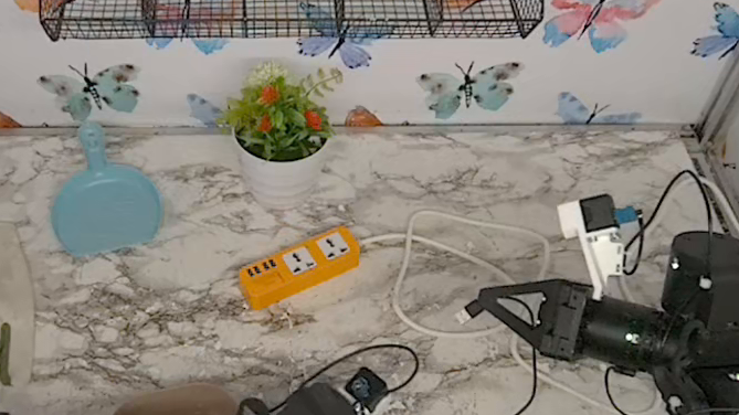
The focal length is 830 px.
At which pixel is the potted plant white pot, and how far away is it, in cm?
(277, 184), 110.3 cm
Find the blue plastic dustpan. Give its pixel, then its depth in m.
(101, 209), 1.131 m
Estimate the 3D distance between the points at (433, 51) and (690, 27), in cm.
34.8
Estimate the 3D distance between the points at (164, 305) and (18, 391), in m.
0.199
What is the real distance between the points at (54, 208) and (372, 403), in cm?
54.9
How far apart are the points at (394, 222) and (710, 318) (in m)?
0.529
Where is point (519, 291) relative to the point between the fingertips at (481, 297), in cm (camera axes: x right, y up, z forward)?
2.9, 0.8, -2.6
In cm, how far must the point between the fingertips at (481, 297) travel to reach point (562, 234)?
9.6
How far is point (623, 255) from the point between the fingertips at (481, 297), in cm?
13.1
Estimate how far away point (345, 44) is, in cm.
116.3
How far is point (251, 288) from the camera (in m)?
1.033
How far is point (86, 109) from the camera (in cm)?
124.4
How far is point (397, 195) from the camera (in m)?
1.158
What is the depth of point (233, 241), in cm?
111.4
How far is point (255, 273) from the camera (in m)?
1.041
